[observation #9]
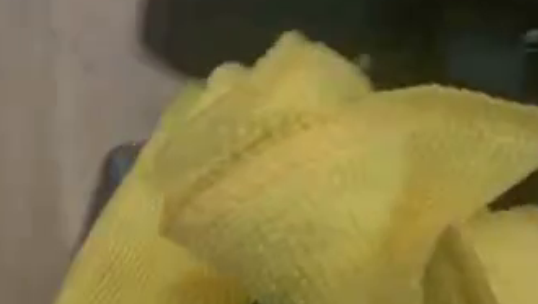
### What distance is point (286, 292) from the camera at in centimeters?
It's roughly 7.5 cm from the lens.

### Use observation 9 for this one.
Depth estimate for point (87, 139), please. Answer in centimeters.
Approximately 17.3 cm.

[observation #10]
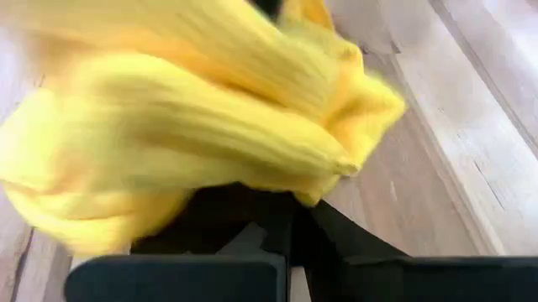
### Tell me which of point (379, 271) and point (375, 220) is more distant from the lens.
Looks like point (375, 220).

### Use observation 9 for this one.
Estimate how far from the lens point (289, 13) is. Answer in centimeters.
It's 11.3 cm away.

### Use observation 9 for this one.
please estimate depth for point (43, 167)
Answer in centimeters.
Roughly 16.7 cm.

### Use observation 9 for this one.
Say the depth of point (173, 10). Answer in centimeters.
Roughly 10.8 cm from the viewpoint.

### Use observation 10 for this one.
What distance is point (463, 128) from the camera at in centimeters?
About 13.6 cm from the camera.

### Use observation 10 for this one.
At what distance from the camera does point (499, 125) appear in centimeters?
Somewhere near 13.8 cm.

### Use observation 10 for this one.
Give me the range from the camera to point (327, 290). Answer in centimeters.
The camera is 6.8 cm from point (327, 290).

